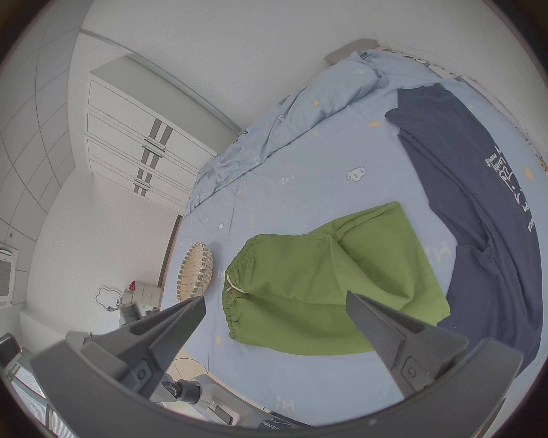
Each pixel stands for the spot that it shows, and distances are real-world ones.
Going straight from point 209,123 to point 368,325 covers 1.785m.
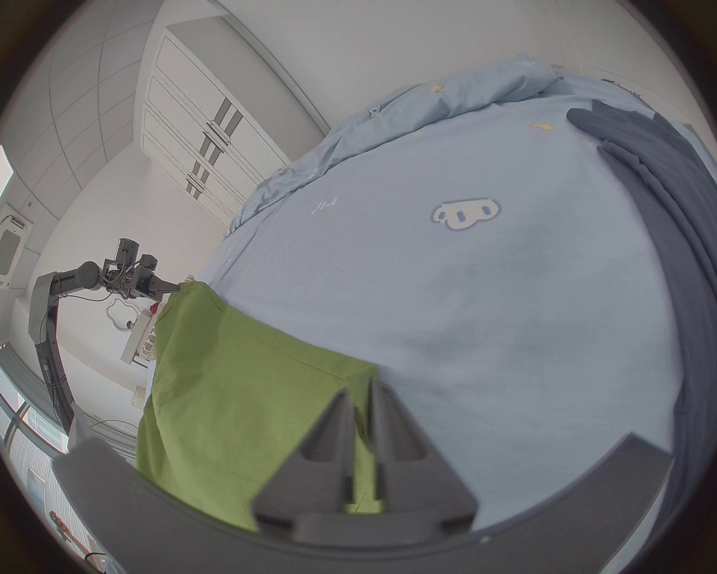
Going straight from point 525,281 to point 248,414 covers 0.199m.
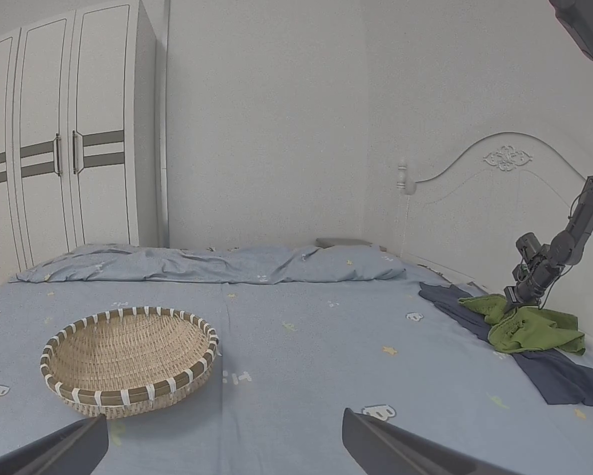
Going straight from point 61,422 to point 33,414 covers 0.052m.
